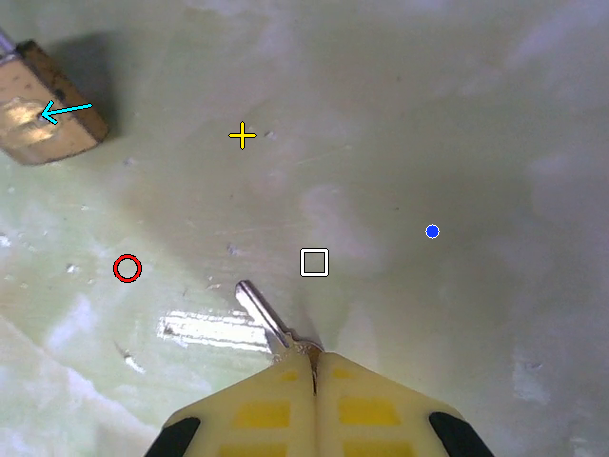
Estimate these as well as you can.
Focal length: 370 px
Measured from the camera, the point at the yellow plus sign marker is 9.5 centimetres away.
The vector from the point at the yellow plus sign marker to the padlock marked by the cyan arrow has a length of 4.8 centimetres.
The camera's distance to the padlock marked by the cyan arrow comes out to 8.9 centimetres.
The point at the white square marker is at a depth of 9.4 centimetres.
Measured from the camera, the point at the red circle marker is 10.8 centimetres away.
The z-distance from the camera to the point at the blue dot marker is 8.7 centimetres.
